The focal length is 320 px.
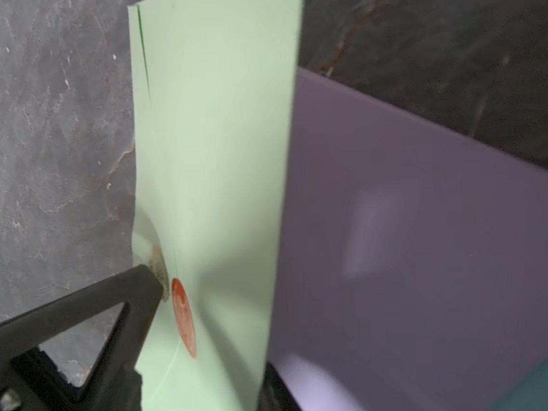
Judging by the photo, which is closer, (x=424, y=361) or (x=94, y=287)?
(x=424, y=361)

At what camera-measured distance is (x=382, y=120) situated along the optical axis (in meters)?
0.094

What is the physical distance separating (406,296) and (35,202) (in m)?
0.258

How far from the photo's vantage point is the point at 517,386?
0.302 ft

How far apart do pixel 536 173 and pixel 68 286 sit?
252mm

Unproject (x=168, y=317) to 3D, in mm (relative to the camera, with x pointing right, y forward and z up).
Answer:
(-53, 156, -52)

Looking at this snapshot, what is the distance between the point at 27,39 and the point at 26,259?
178 mm

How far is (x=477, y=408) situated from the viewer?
9.7 centimetres

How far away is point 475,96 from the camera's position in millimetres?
85

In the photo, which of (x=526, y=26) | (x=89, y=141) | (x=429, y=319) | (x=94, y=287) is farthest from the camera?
(x=89, y=141)

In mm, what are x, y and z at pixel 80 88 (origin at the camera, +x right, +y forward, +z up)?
(-111, 165, 63)

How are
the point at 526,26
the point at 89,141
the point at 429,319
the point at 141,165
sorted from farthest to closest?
the point at 89,141 → the point at 141,165 → the point at 429,319 → the point at 526,26

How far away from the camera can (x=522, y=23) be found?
0.258 ft

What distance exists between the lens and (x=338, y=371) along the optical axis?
115mm

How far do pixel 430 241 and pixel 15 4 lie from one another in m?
0.279

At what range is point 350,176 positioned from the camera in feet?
0.332

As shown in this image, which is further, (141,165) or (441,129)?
(141,165)

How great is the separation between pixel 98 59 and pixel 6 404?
0.476 feet

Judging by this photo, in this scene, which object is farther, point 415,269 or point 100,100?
point 100,100

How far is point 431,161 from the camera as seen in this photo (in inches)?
3.58

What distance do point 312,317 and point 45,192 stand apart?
21.0 centimetres

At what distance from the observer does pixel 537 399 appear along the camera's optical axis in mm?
91

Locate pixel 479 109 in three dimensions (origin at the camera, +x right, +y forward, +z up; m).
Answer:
(0.045, 0.085, 0.021)
